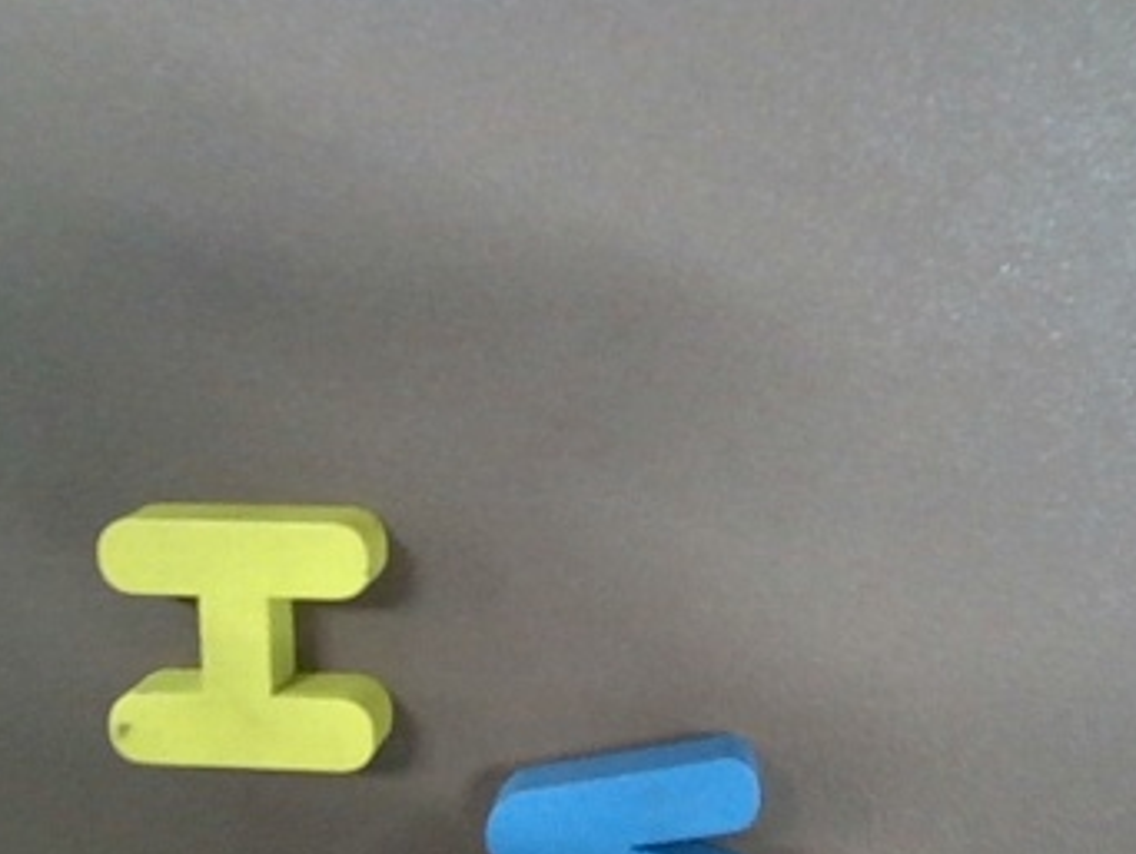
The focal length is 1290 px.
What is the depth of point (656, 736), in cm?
15.1
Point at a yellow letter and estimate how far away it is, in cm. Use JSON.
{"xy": [240, 709], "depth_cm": 14.6}
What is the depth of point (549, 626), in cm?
15.0
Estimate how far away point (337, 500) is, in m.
0.150
